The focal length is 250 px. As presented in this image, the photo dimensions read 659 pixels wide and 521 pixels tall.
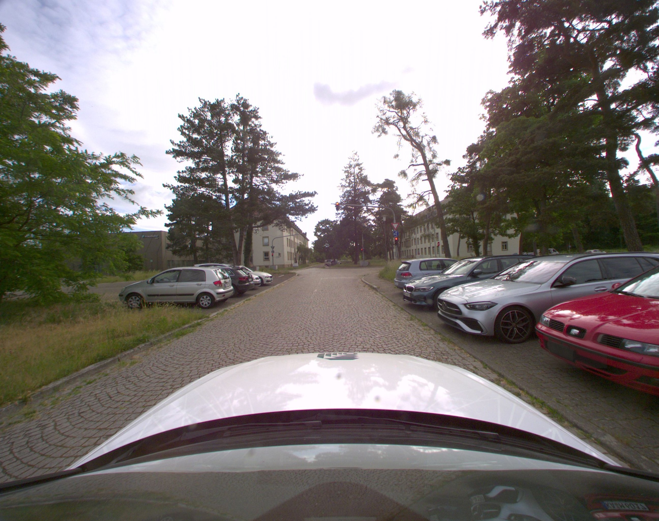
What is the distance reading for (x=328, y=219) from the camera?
6758 cm

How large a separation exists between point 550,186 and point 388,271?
10.2 metres

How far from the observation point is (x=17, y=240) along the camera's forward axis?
703 cm

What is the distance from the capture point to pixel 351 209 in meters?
51.6

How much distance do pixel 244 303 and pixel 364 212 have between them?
132 feet

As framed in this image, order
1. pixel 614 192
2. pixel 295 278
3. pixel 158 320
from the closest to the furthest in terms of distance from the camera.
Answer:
pixel 158 320 → pixel 614 192 → pixel 295 278

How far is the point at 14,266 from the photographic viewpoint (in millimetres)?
6642

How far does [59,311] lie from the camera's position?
7.45 metres

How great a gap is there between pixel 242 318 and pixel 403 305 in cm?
503

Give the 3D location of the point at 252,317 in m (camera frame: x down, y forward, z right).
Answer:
(1.68, 7.18, -2.39)

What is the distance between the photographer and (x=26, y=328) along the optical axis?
6325 millimetres

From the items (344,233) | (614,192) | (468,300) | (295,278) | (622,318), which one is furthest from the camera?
(344,233)

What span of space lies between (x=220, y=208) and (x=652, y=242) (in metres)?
108

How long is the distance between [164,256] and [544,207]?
226 feet

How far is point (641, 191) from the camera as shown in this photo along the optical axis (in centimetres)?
1010

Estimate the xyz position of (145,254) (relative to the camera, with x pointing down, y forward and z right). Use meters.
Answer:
(-0.80, 46.46, -35.57)

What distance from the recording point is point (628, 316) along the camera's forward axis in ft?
8.73

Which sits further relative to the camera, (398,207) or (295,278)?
(398,207)

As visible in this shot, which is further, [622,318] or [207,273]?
[207,273]

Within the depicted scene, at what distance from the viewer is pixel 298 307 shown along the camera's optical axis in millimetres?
8295

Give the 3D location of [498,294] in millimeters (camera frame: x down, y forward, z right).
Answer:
(638, 4466, 2970)

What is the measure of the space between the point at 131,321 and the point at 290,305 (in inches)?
173

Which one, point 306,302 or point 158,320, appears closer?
point 158,320
